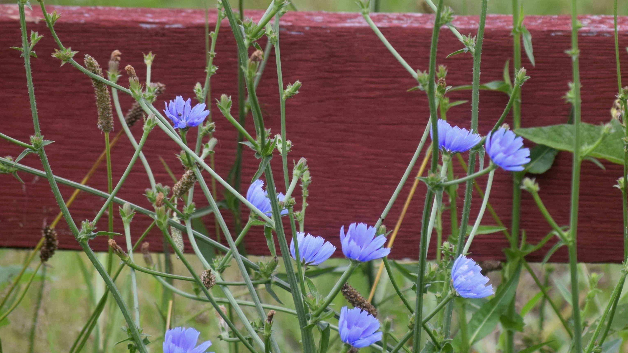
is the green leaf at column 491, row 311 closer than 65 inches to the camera Yes.
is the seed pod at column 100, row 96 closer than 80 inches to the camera Yes.
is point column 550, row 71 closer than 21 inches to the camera No.
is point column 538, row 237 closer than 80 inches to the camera Yes.
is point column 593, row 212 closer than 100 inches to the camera Yes.
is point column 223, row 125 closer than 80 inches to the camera Yes.
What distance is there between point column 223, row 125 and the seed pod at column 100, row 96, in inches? 6.7
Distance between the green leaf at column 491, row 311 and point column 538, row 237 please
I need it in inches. 3.6
